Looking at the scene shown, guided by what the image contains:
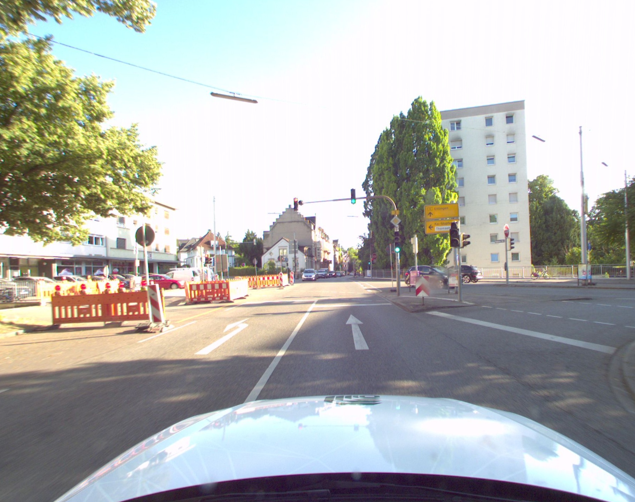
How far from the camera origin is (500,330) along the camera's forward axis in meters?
7.72

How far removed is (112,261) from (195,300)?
105 feet

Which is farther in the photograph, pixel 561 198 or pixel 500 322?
pixel 561 198

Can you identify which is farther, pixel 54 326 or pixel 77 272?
pixel 77 272

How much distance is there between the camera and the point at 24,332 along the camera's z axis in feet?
36.2

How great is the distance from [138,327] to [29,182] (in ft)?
19.8

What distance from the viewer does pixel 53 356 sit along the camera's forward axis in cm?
735

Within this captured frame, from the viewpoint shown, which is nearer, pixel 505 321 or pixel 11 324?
pixel 505 321

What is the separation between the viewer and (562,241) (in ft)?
219

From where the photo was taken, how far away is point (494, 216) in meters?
46.7

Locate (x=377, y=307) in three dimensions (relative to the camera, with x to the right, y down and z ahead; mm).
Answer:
(2461, 2214, 13202)

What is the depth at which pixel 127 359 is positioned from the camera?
6694mm

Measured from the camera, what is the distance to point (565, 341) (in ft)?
20.8

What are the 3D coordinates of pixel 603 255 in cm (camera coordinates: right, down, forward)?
(5928, 84, 6510)

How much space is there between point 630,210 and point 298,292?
86.5ft

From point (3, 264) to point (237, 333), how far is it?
3496 cm

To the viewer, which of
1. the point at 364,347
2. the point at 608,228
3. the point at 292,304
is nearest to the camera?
the point at 364,347

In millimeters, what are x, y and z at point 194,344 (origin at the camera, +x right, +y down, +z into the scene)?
(-2624, 2025, 7619)

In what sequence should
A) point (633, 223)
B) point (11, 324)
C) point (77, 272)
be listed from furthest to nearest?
1. point (77, 272)
2. point (633, 223)
3. point (11, 324)

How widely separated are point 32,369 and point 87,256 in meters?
37.4

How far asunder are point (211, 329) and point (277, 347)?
347cm

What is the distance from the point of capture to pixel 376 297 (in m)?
17.9

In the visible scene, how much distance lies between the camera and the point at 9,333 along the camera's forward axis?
10624 millimetres
